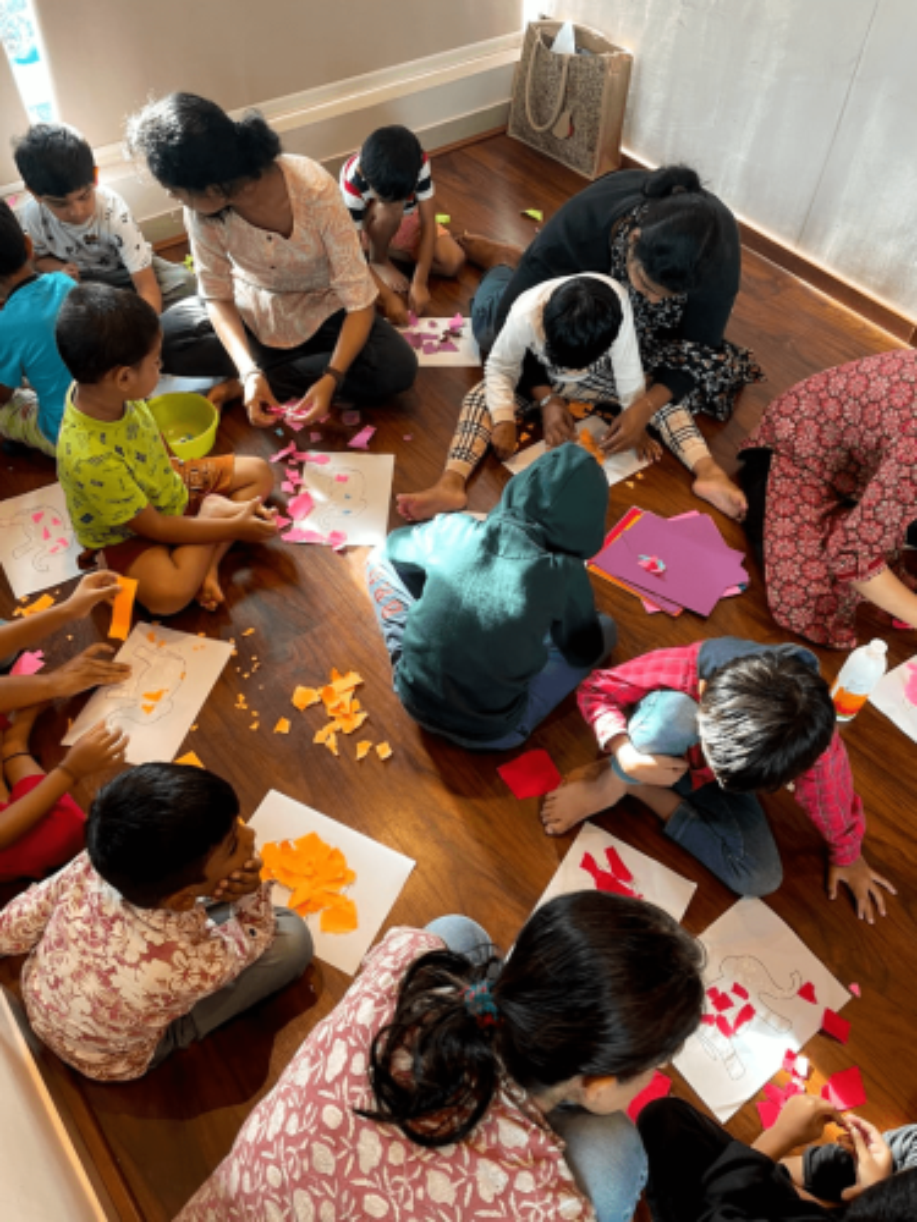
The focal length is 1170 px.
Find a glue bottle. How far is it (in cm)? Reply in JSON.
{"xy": [859, 678], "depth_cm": 187.6}
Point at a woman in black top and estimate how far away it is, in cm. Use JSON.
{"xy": [666, 318], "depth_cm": 222.4}
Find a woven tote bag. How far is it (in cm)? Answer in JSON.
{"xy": [570, 98], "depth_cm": 288.5}
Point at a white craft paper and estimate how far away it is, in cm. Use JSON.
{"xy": [771, 998], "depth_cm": 166.1}
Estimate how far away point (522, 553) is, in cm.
162.6
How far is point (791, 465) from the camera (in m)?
2.07
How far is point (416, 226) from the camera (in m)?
2.58
